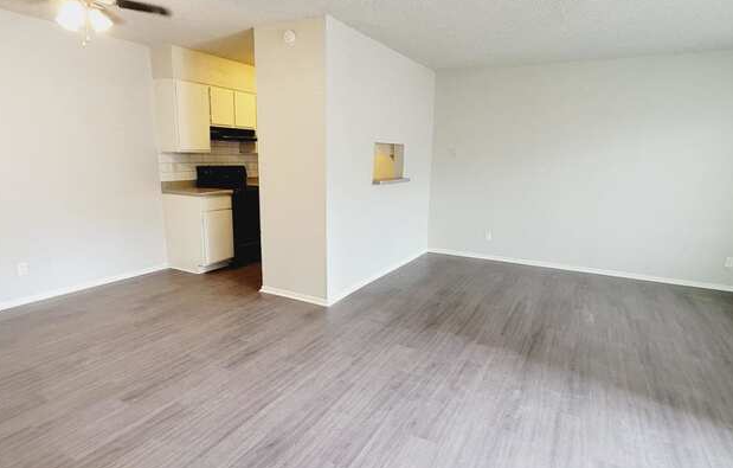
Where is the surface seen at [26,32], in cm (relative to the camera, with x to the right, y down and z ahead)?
(-284, -168, 342)

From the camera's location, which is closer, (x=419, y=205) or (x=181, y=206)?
(x=181, y=206)

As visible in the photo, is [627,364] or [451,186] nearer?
[627,364]

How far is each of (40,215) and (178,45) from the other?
2.12m

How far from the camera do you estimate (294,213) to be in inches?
148

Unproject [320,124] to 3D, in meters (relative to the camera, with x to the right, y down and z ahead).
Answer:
(-0.39, -0.91, 3.46)

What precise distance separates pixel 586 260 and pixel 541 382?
3.00m

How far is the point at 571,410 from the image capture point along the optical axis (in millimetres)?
2283

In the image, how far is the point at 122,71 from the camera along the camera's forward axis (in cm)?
419

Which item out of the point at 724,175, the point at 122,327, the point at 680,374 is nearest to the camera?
the point at 680,374

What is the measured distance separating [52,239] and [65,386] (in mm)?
1979

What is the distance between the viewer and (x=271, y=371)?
8.52 ft

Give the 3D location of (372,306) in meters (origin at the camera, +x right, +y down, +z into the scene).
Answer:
(0.05, 0.66, 3.75)

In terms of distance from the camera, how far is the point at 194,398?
7.52 ft

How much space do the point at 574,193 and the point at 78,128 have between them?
534cm

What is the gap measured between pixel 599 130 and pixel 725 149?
1.15 m

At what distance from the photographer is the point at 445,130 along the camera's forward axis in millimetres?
5629

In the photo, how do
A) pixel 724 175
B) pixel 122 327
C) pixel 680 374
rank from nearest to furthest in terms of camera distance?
pixel 680 374, pixel 122 327, pixel 724 175

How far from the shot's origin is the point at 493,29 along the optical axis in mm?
3556

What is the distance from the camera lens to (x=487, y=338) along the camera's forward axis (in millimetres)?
3156

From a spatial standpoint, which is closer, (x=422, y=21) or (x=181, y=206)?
(x=422, y=21)

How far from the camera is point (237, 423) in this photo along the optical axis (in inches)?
82.4

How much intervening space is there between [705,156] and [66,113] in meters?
6.29
